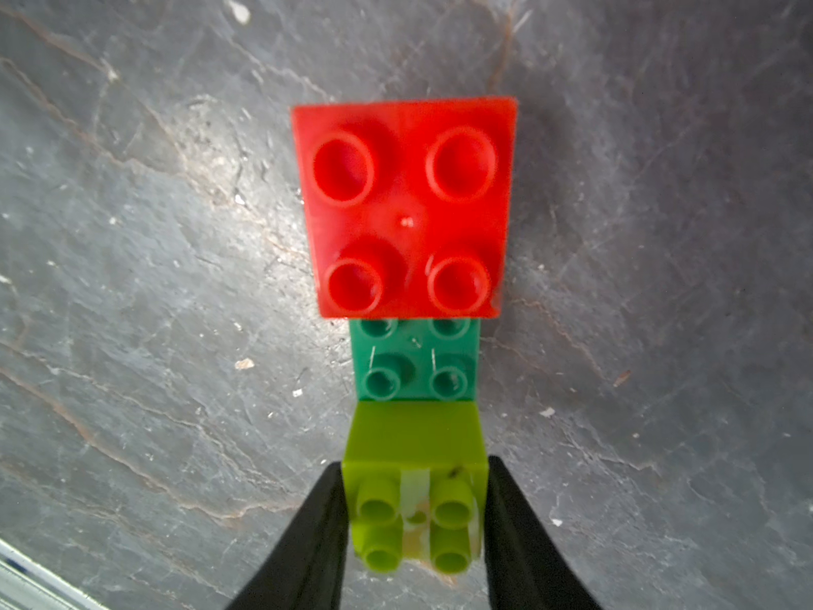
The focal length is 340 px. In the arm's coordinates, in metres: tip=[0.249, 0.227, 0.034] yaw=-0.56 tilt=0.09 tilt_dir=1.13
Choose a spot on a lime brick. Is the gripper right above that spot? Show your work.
Lime brick: pixel (414, 438)
Spot straight below the gripper: (413, 492)
Gap right in the image ≈ 0.000 m
Gap up in the image ≈ 0.022 m
Image right, in the arm's axes = (cos(yaw), sin(yaw)) = (cos(-0.56), sin(-0.56)) = (0.847, -0.531)
Image up, in the arm's axes = (-sin(yaw), cos(yaw)) = (0.531, 0.847)
Move = gap right × image right + gap up × image up = 0.000 × (0.847, -0.531) + 0.022 × (0.531, 0.847) = (0.012, 0.019) m
Goal = tip + move = (0.249, 0.227) + (0.012, 0.019) = (0.261, 0.246) m
Distance to move = √(0.012² + 0.019²) = 0.022 m
Lined up (within 0.02 m)? 0.022 ≥ 0.02, so no
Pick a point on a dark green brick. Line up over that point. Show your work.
Dark green brick: pixel (416, 364)
Spot straight below the gripper: (413, 492)
Gap right in the image ≈ 0.000 m
Gap up in the image ≈ 0.036 m
Image right, in the arm's axes = (cos(yaw), sin(yaw)) = (cos(-0.56), sin(-0.56)) = (0.847, -0.531)
Image up, in the arm's axes = (-sin(yaw), cos(yaw)) = (0.531, 0.847)
Move = gap right × image right + gap up × image up = 0.000 × (0.847, -0.531) + 0.036 × (0.531, 0.847) = (0.019, 0.030) m
Goal = tip + move = (0.249, 0.227) + (0.019, 0.030) = (0.268, 0.257) m
Distance to move = √(0.019² + 0.030²) = 0.036 m
Already lined up (within 0.02 m)? 0.036 ≥ 0.02, so no
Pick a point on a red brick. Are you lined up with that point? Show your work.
Red brick: pixel (406, 211)
Spot straight below the gripper: (413, 492)
Gap right in the image ≈ -0.002 m
Gap up in the image ≈ 0.074 m
Image right, in the arm's axes = (cos(yaw), sin(yaw)) = (cos(-0.56), sin(-0.56)) = (0.847, -0.531)
Image up, in the arm's axes = (-sin(yaw), cos(yaw)) = (0.531, 0.847)
Move = gap right × image right + gap up × image up = -0.002 × (0.847, -0.531) + 0.074 × (0.531, 0.847) = (0.038, 0.064) m
Goal = tip + move = (0.249, 0.227) + (0.038, 0.064) = (0.287, 0.291) m
Distance to move = √(0.038² + 0.064²) = 0.074 m
Lined up (within 0.02 m)? 0.074 ≥ 0.02, so no
